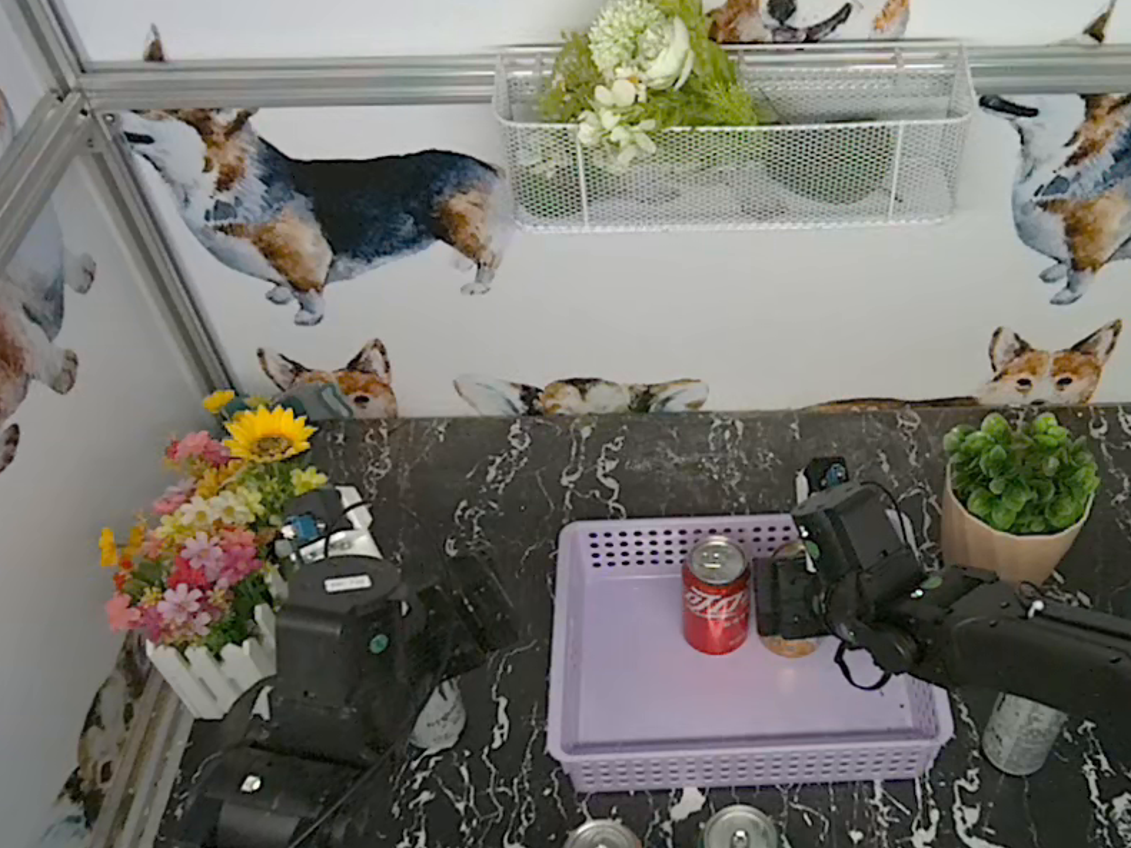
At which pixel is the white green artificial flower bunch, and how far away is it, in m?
(611, 112), 0.811 m
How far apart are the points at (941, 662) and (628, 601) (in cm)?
44.7
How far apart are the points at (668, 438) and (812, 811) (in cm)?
47.4
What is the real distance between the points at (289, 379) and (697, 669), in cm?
59.5
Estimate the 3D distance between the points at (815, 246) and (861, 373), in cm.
19.0
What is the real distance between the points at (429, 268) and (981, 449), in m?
0.59
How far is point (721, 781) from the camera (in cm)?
93.5
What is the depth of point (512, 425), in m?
1.25
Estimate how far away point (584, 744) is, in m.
0.98
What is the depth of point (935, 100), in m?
0.95
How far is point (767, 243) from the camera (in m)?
1.12
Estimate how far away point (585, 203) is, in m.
0.91
